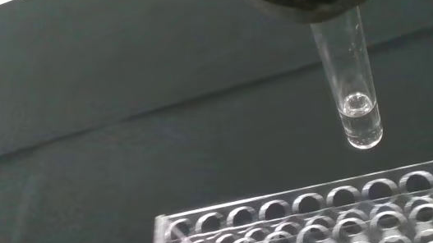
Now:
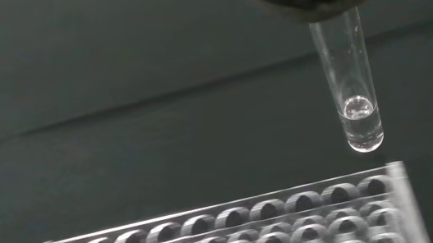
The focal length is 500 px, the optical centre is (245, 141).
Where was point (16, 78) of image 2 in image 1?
[115, 68]
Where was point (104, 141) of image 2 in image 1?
[203, 124]
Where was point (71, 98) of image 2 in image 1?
[168, 85]
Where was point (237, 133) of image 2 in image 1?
[336, 112]
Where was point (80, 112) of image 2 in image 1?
[178, 98]
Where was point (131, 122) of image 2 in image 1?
[227, 105]
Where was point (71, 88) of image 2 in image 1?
[167, 75]
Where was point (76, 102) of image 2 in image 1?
[172, 88]
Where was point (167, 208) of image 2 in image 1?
[269, 187]
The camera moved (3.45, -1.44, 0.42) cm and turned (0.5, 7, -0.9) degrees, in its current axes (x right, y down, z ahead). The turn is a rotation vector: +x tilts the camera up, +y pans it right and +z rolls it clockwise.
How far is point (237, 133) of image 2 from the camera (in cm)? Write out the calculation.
Match in image 1: (336, 112)
Lens distortion: small
Corrected for the turn = (336, 112) rotated by (-0.5, -7, 0.9) degrees = (274, 118)
Disparity in x = 274 - 237 = 37 px
Pixels from centre = 274 - 245 = 29 px
Depth = (focal length × move right - pixels from centre × move ahead) / disparity = (500 × 3.45 - 29 × 0.42) / 37 = (1725 - 12.18) / 37 = 1712.82 / 37 = 46.3 cm
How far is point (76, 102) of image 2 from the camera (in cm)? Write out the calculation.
Match in image 1: (172, 88)
Lens distortion: small
Corrected for the turn = (172, 88) rotated by (-0.5, -7, 0.9) degrees = (109, 89)
Disparity in x = 109 - 76 = 33 px
Pixels from centre = 109 - 245 = -136 px
Depth = (focal length × move right - pixels from centre × move ahead) / disparity = (500 × 3.45 - (-136) × 0.42) / 33 = (1725 - (-57.12)) / 33 = 1782.12 / 33 = 54.0 cm
